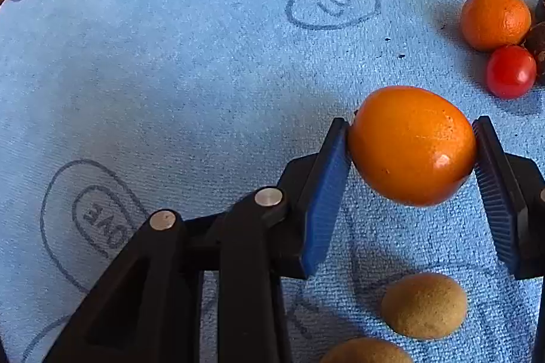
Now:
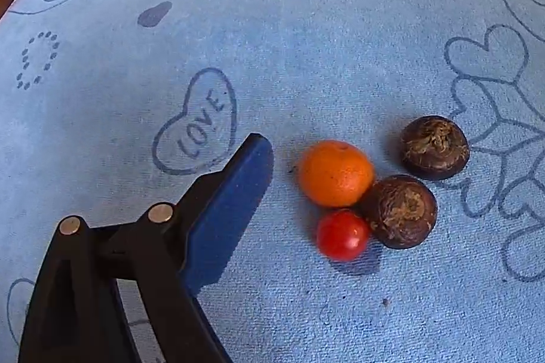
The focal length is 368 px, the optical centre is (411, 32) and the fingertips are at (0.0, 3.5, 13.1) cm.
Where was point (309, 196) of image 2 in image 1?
[472, 39]
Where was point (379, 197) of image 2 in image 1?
[544, 31]
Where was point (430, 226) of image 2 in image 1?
out of view
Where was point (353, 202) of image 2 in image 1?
[519, 39]
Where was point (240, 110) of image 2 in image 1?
out of view
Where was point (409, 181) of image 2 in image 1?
out of view
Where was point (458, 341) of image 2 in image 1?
out of view
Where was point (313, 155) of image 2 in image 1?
out of view
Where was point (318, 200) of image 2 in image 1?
[482, 41]
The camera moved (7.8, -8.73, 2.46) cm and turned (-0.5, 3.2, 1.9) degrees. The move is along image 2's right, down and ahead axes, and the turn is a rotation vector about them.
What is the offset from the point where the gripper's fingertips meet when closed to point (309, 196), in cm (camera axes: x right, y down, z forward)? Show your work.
Same point in image 1: (472, 39)
Lens distortion: too large to triangulate
Depth: about 17.3 cm
Right of the camera: about -5.3 cm
Down from the camera: about 8.5 cm
Offset = (right, down, depth) - fingertips = (-5.3, 8.5, 17.3) - (0.0, 3.5, 13.1) = (-5.3, 5.0, 4.2) cm
Between the fingers? no
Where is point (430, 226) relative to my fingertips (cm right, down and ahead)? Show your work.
Same point in image 1: out of view, so can't triangulate
Depth: about 17.2 cm
Right of the camera: about 1.0 cm
Down from the camera: about 10.1 cm
Offset = (right, down, depth) - fingertips = (1.0, 10.1, 17.2) - (0.0, 3.5, 13.1) = (1.0, 6.6, 4.1) cm
Between the fingers? no
